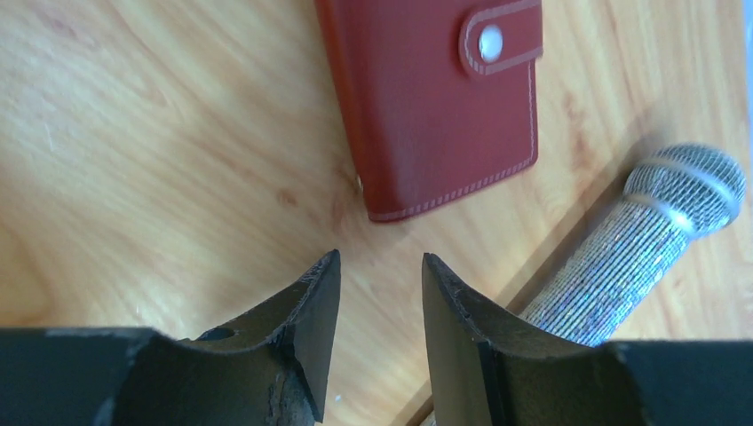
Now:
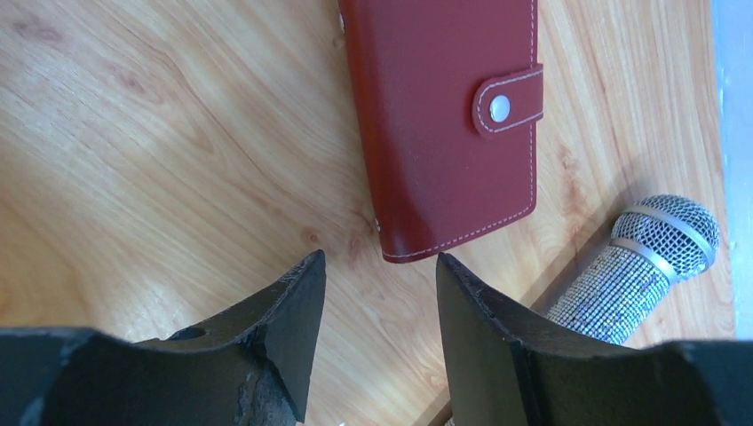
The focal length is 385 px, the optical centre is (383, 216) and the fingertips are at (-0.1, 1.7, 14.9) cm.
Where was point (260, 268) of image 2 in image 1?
[234, 235]
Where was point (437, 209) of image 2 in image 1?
[423, 162]
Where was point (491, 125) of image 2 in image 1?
[481, 64]
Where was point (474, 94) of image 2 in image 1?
[460, 26]
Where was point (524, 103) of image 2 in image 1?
[519, 36]
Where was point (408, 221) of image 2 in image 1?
[394, 179]
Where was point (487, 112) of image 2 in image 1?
[475, 48]
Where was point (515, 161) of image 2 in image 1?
[511, 105]
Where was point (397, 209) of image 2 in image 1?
[381, 166]
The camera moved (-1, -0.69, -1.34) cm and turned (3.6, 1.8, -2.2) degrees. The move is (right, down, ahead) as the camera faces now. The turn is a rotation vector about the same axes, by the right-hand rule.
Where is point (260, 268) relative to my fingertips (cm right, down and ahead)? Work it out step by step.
Same point in image 1: (234, 235)
Lens distortion: small
Corrected for the turn = (234, 235) rotated by (-3.6, -1.8, 2.2) degrees = (218, 254)
Parallax in x = 218 - 260 = -42 px
Pixels from centre = 218 - 383 = -165 px
Depth = (focal length * move right - pixels from centre * move ahead) / parallax = (385 * (-1) - (-165) * (-1.34)) / (-42) = (-385 - 221.1) / (-42) = -606.1 / (-42) = 14.4 cm
Right of the camera = (x - centre x) * depth / focal length = (260 - 383) * 14.4 / 385 = -4.6 cm
Down from the camera = (y - centre y) * depth / focal length = (268 - 216) * 14.4 / 385 = 1.9 cm
From the fingertips = (right, down, depth) - fingertips = (-4.6, 1.9, 14.4) - (-0.1, 1.7, 14.9) = (-4.5, 0.2, -0.5) cm
Would the fingertips close on that exact spot? maybe
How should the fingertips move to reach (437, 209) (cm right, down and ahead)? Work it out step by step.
Same point in image 1: (423, 162)
Lens distortion: small
Corrected for the turn = (423, 162) rotated by (-3.6, -1.8, 2.2) degrees = (412, 188)
Parallax in x = 412 - 437 = -25 px
Pixels from centre = 412 - 383 = 29 px
Depth = (focal length * move right - pixels from centre * move ahead) / parallax = (385 * (-1) - 29 * (-1.34)) / (-25) = (-385 - (-38.86)) / (-25) = -346.14 / (-25) = 13.8 cm
Right of the camera = (x - centre x) * depth / focal length = (437 - 383) * 13.8 / 385 = 1.9 cm
Down from the camera = (y - centre y) * depth / focal length = (209 - 216) * 13.8 / 385 = -0.3 cm
From the fingertips = (right, down, depth) - fingertips = (1.9, -0.3, 13.8) - (-0.1, 1.7, 14.9) = (2.0, -2.0, -1.1) cm
Would the fingertips close on that exact spot? no
